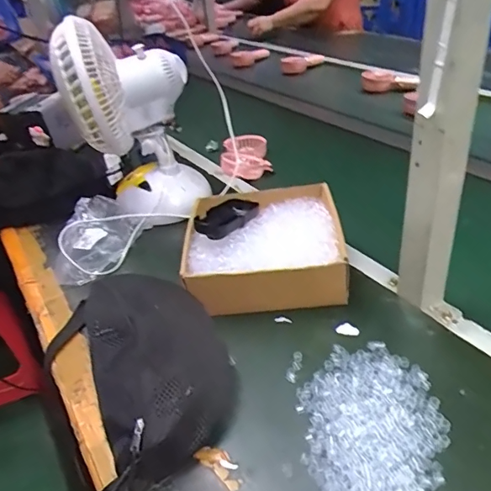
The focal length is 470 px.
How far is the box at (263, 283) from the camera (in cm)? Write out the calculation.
Edges: (181, 252), (346, 251)
Physical size: about 23.0 cm
Apparent size = sqrt((346 - 181)^2 + (252 - 251)^2) = 165 px
Depth = focal length * physical size / apparent size = 470 * 23.0 / 165 = 65.5 cm
